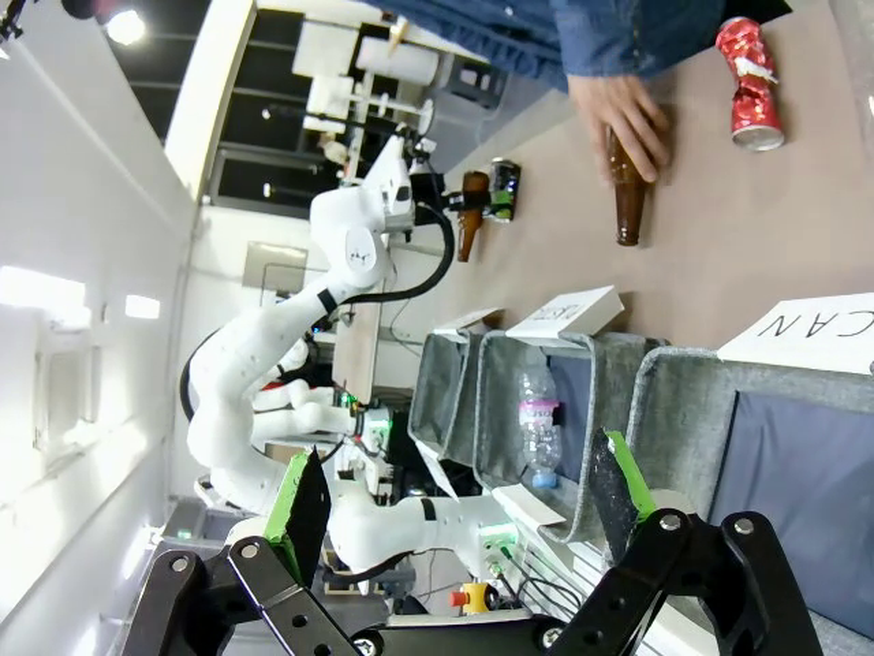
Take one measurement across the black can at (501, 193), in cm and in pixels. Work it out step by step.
Real size ≈ 11.3 cm
Opposite edges: (498, 220), (506, 160)
Apparent size = √((506 − 498)² + (220 − 160)²) = 61 px
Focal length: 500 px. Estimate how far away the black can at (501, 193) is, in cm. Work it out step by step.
Distance = focal length × real size ÷ apparent size = 500 × 11.3 ÷ 61 = 92.6 cm
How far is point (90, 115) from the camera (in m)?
2.192
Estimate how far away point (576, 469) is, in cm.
61.0
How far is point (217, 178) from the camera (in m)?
5.402
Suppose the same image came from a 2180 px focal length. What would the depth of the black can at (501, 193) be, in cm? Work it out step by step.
Distance = focal length × real size ÷ apparent size = 2180 × 11.3 ÷ 61 = 403.8 cm
